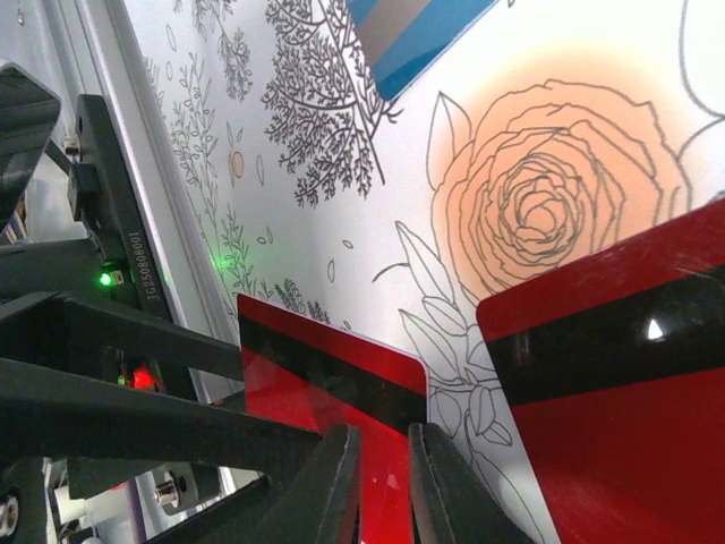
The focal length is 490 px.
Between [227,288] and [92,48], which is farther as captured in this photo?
[92,48]

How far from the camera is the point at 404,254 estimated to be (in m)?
0.094

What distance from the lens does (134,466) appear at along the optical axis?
16.4 centimetres

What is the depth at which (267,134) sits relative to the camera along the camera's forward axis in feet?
0.422

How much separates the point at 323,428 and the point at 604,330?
85 mm

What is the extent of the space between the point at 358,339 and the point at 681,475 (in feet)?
0.217

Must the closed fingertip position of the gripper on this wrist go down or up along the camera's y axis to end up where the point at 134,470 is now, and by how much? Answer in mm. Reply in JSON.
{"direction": "down", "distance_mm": 32}

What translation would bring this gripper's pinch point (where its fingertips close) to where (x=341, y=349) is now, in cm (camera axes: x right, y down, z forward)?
(-1.1, -1.6, 2.1)

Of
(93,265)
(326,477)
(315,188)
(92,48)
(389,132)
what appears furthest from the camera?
(92,48)

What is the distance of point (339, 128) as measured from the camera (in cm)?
10.4

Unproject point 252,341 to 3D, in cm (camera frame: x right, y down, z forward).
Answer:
(-3.5, 2.2, 15.5)

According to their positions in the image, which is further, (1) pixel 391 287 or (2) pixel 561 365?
(1) pixel 391 287

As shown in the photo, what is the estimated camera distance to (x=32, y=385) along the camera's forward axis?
91mm

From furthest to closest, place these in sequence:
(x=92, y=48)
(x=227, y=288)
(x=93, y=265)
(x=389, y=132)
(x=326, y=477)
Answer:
(x=92, y=48)
(x=93, y=265)
(x=227, y=288)
(x=389, y=132)
(x=326, y=477)

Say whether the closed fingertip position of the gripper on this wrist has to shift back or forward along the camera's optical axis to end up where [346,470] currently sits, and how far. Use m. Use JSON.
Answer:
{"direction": "back", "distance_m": 0.021}

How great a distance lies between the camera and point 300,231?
0.404ft

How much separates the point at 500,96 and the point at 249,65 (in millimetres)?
82

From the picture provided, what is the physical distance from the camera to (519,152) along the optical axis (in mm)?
71

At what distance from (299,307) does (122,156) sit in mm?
146

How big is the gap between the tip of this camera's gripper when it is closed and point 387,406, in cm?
1.2

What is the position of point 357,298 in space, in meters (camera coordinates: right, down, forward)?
(-0.001, 0.006, 0.108)

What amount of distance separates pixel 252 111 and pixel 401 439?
0.093 metres

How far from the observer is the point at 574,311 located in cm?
6.7

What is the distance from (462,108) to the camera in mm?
77

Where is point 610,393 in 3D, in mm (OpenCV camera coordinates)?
(34, 17, 65)

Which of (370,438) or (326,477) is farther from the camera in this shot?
(370,438)

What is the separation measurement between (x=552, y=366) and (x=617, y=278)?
0.67 inches
